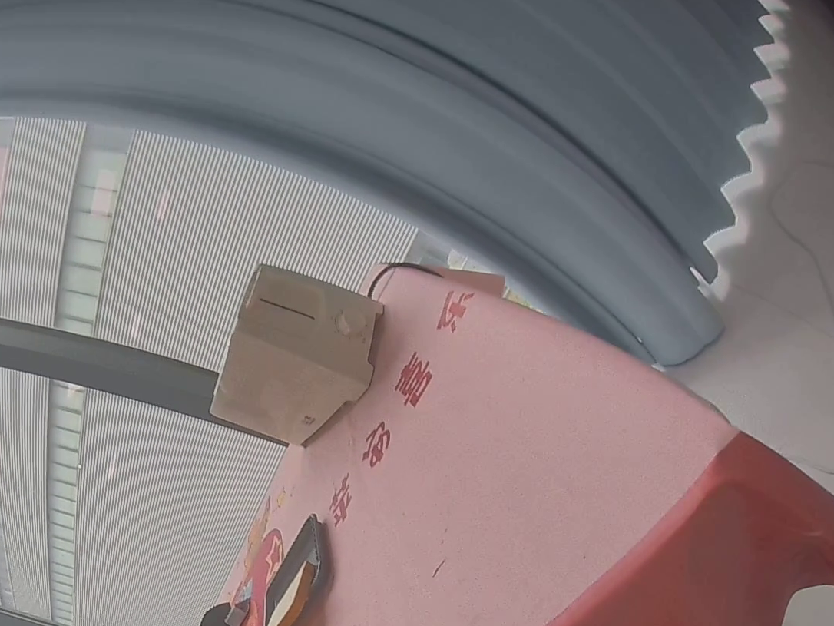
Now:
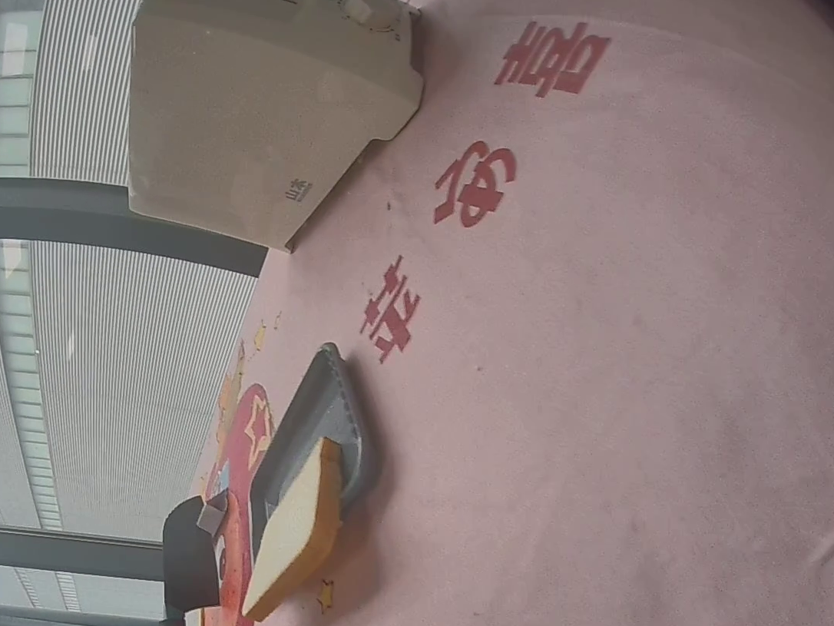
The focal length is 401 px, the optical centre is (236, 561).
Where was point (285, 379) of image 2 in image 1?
[292, 528]
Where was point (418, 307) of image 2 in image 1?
[350, 503]
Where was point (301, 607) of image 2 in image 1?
out of view
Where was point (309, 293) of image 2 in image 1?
[310, 479]
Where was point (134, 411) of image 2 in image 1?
[171, 534]
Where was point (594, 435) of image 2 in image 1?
[390, 555]
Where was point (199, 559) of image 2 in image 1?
out of view
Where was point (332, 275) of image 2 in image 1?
[321, 472]
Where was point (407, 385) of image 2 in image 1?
[343, 538]
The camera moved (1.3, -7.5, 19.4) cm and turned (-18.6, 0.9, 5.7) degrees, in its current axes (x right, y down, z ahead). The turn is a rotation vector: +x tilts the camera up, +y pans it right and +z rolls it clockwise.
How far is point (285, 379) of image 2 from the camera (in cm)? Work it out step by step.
In image 1: (292, 528)
Lens distortion: too large to triangulate
Estimated depth: about 31.4 cm
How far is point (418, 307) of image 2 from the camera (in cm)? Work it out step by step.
In image 1: (350, 503)
Lens distortion: too large to triangulate
Estimated depth: about 15.2 cm
